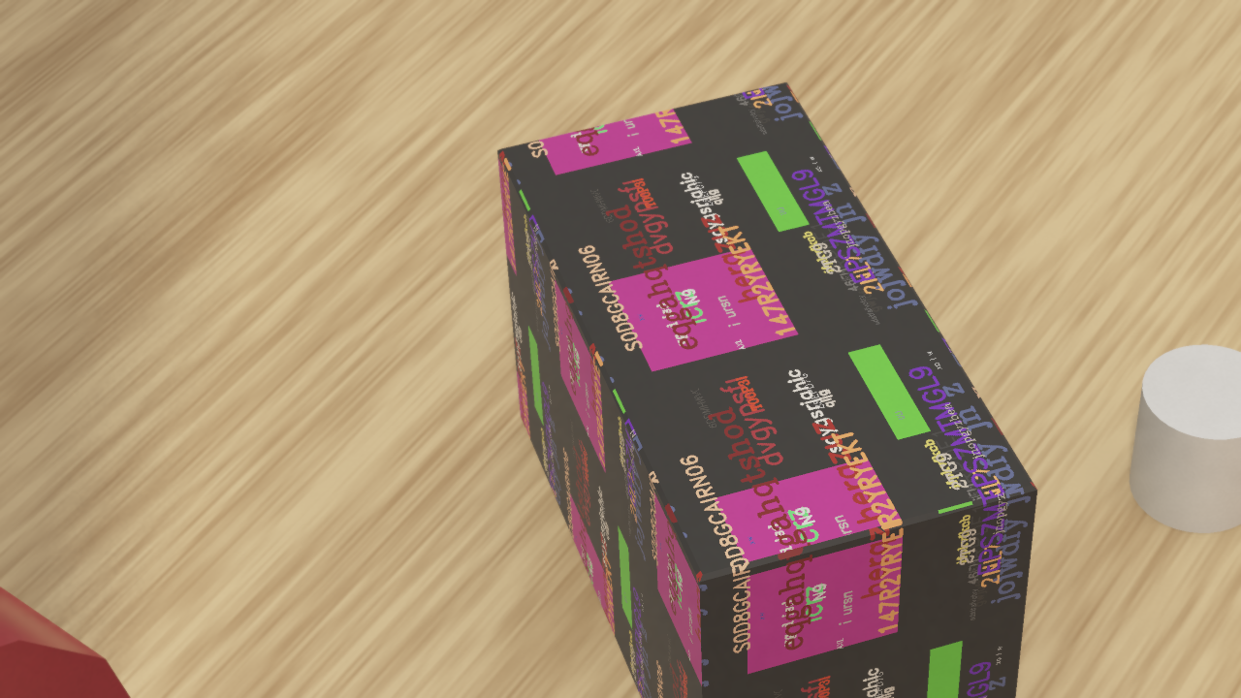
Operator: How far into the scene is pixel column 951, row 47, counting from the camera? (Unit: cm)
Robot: 67.8
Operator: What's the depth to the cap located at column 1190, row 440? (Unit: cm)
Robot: 53.7
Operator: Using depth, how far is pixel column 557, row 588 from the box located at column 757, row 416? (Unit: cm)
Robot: 9.2
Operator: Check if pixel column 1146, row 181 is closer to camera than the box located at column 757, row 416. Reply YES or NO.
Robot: NO
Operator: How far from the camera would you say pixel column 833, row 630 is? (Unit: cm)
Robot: 46.8
